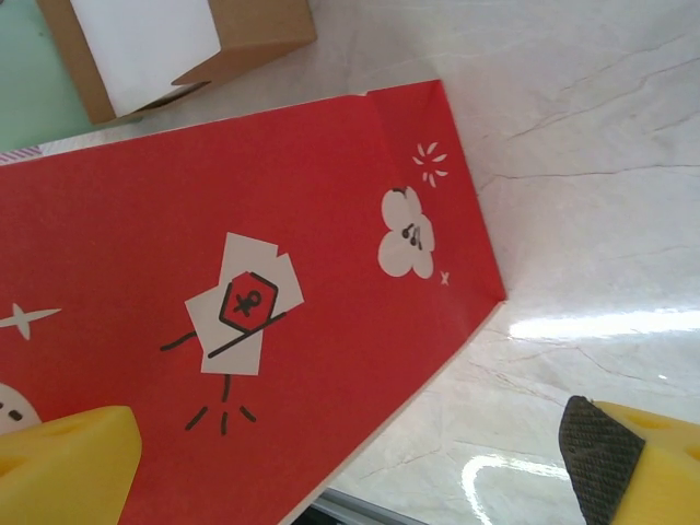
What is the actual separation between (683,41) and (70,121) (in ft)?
1.281

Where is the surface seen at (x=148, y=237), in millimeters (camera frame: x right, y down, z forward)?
(-48, -6, 104)

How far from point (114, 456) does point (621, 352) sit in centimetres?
19.0

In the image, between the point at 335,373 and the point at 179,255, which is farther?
the point at 335,373

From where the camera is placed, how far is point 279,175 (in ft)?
0.426

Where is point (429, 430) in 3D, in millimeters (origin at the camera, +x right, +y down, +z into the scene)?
(58, 115, 296)

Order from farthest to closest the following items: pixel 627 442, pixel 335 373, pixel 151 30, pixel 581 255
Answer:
pixel 151 30
pixel 581 255
pixel 335 373
pixel 627 442

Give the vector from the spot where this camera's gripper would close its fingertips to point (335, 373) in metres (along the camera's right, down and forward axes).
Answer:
(-0.005, 0.000, 0.046)

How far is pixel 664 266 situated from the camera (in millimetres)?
156

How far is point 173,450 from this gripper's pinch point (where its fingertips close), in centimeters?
4.6

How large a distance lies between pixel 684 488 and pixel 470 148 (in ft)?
0.500

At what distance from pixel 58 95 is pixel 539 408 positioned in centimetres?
39.0

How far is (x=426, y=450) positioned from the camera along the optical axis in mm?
310

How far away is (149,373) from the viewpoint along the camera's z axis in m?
0.102

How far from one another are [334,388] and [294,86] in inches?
7.09

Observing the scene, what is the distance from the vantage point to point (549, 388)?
0.214 m

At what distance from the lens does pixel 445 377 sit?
26.3 centimetres

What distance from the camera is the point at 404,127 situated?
0.553ft

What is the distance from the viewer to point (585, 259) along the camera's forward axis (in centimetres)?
17.5

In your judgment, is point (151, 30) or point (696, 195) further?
point (151, 30)

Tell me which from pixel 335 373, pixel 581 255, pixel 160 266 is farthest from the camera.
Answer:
pixel 581 255

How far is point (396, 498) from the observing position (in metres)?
0.370

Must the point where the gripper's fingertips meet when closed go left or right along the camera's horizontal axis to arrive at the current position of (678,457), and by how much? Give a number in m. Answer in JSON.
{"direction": "right", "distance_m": 0.050}

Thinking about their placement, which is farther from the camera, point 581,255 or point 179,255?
point 581,255

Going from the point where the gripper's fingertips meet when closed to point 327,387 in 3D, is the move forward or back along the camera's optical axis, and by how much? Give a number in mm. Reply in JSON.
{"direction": "forward", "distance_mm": 43}

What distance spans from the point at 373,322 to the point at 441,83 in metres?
0.109

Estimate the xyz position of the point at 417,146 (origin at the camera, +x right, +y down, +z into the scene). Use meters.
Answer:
(0.029, -0.048, 0.173)
